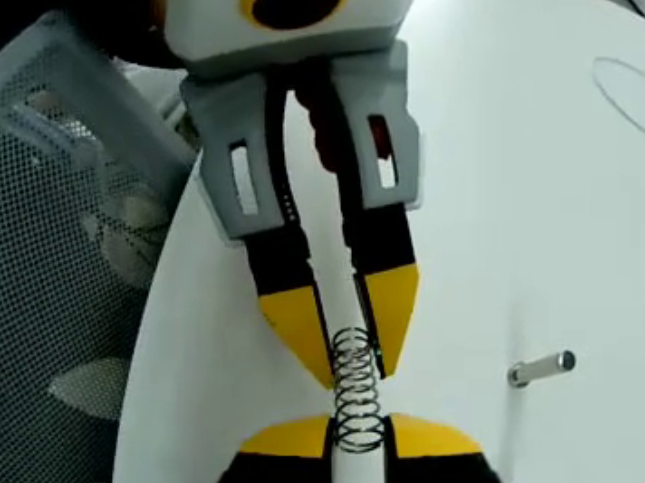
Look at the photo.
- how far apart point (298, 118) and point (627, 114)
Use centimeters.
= 38.1
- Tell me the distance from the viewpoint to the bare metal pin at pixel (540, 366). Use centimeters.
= 17.8
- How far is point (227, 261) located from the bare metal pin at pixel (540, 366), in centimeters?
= 20.6
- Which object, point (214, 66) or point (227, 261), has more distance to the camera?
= point (227, 261)
